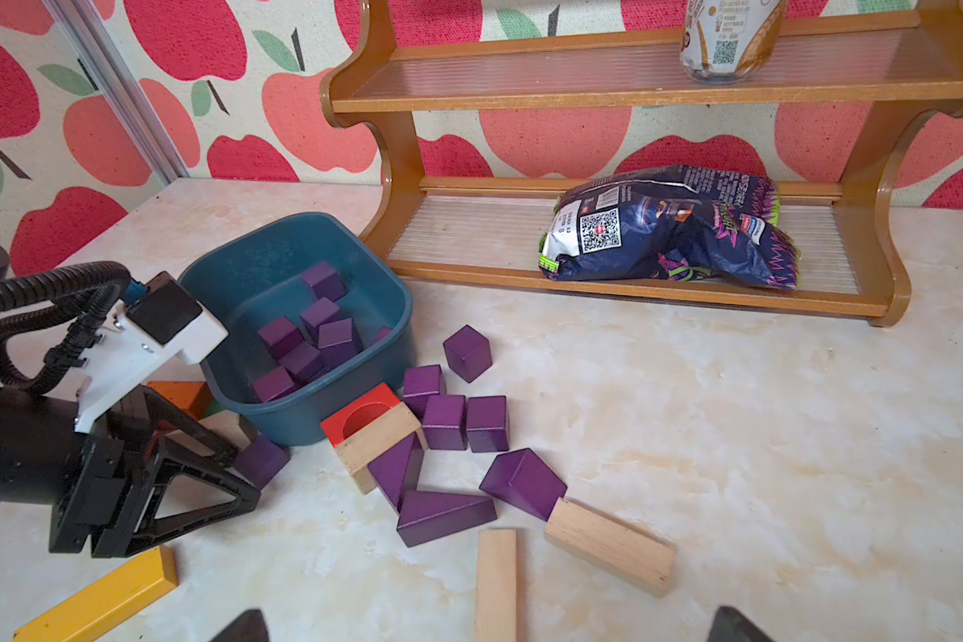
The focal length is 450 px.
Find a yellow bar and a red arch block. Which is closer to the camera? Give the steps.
Yellow bar: at (93, 611), depth ≈ 28.9 cm
Red arch block: at (367, 418), depth ≈ 35.7 cm
Comparison: 28.9 < 35.7
Closer: yellow bar
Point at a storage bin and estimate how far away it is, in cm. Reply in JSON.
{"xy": [253, 239], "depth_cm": 46.6}
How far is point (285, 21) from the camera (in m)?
0.561
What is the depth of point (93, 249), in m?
0.633
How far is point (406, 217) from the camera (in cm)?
56.7
